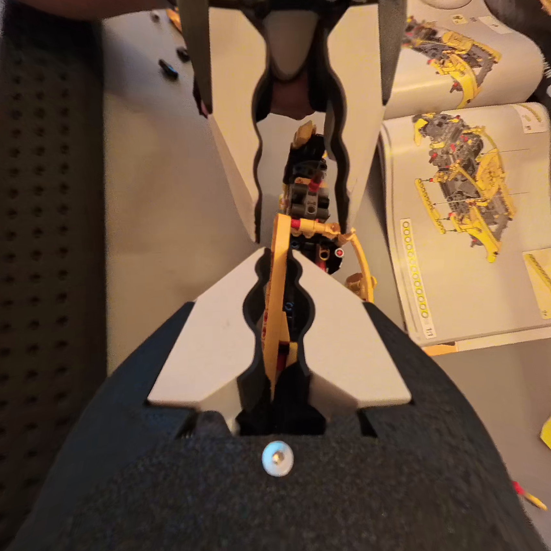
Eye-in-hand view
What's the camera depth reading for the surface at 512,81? 11.0 inches
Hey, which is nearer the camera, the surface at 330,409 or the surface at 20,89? the surface at 330,409
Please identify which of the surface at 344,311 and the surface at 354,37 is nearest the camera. the surface at 344,311
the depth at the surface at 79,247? 10.0 inches
